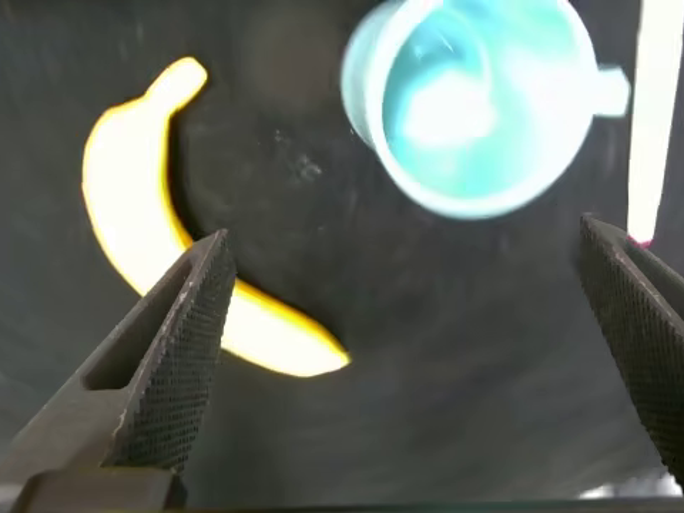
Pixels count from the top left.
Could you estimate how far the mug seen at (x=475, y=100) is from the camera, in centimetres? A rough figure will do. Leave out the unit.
22
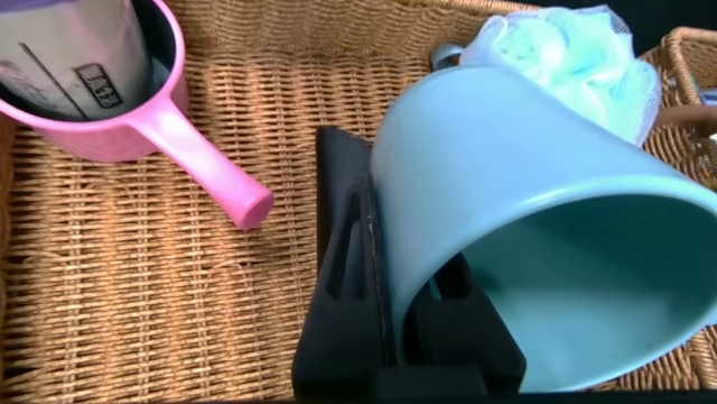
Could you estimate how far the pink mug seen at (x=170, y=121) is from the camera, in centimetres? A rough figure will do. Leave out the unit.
17
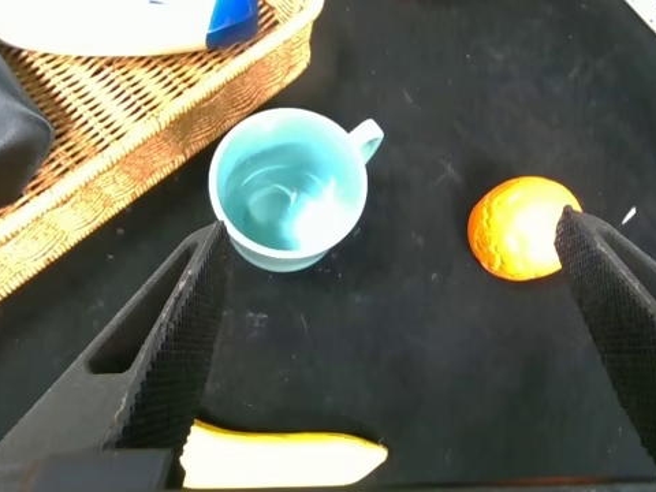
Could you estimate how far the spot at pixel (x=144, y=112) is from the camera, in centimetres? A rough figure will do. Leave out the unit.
31
